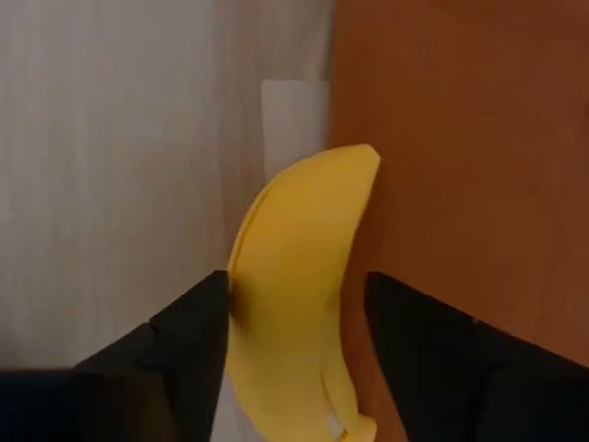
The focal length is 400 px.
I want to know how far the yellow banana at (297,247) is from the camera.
about 0.103 m
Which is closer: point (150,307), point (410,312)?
point (410,312)
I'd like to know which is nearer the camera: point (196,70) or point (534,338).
point (196,70)
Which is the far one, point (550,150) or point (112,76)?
point (550,150)
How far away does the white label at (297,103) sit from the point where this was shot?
about 0.126 m
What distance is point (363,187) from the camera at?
about 0.114 m
